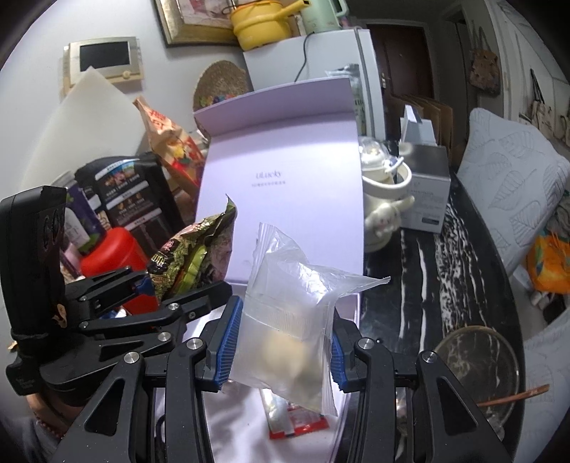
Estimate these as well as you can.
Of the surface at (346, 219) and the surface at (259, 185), the surface at (346, 219) is lower.
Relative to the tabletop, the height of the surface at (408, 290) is 0.0 cm.
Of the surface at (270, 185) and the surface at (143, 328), the surface at (270, 185) is lower.
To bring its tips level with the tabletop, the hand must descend 13.9 cm.
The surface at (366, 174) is 13.5 cm above the tabletop.
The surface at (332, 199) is 12.2 cm above the tabletop.
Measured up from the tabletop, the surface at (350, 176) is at 13.9 cm.
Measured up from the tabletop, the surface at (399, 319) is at 0.0 cm.
